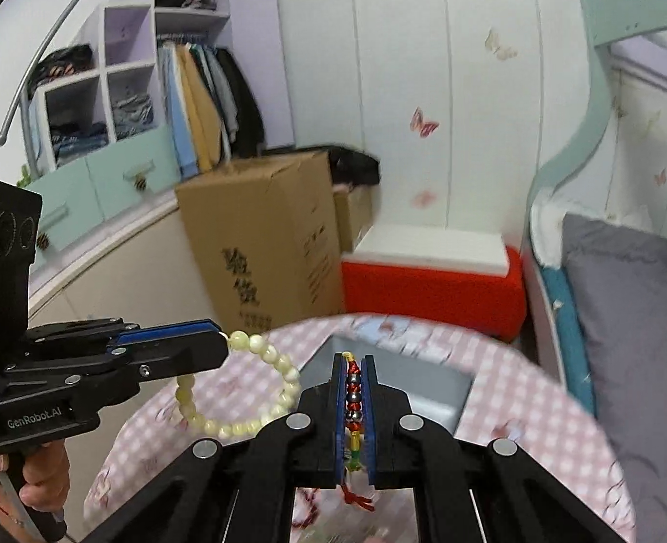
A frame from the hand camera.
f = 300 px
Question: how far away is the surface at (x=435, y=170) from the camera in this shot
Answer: Around 123 centimetres.

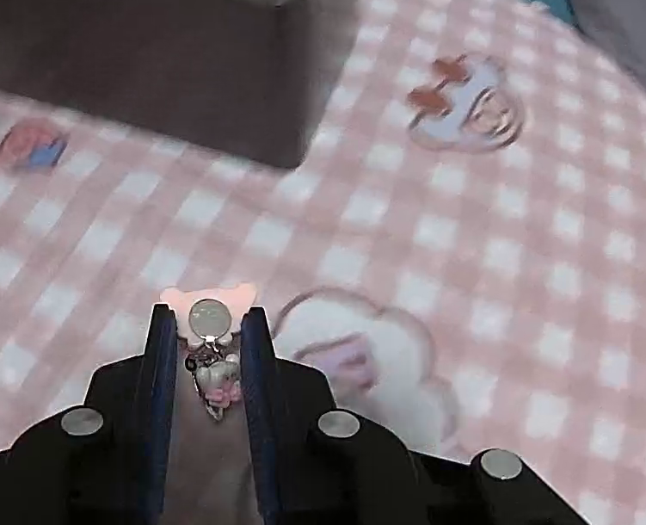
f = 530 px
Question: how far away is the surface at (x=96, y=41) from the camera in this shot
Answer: Around 15 centimetres.

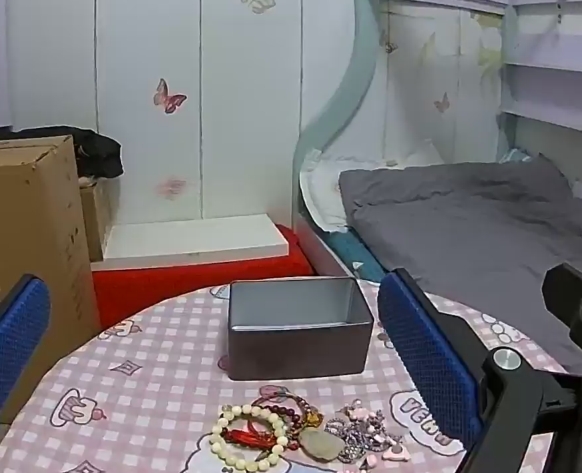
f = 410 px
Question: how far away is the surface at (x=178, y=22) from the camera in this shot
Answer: Around 129 centimetres.

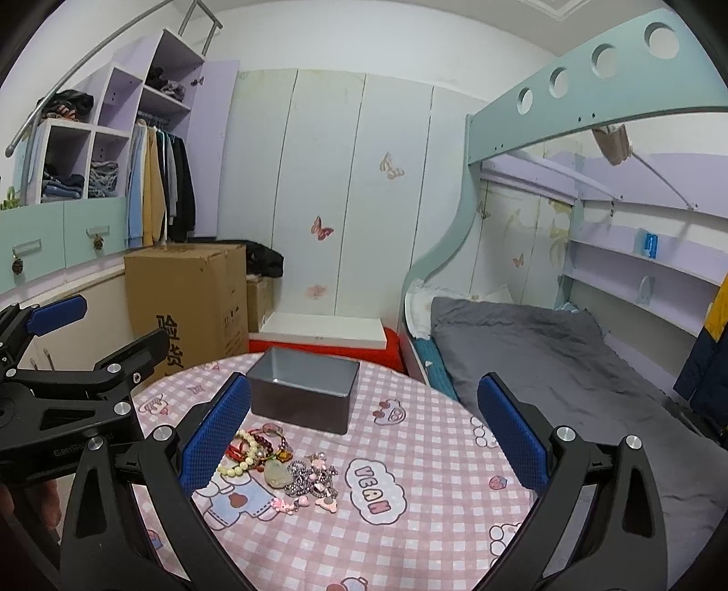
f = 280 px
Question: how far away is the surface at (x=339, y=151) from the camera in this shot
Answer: Around 136 centimetres.

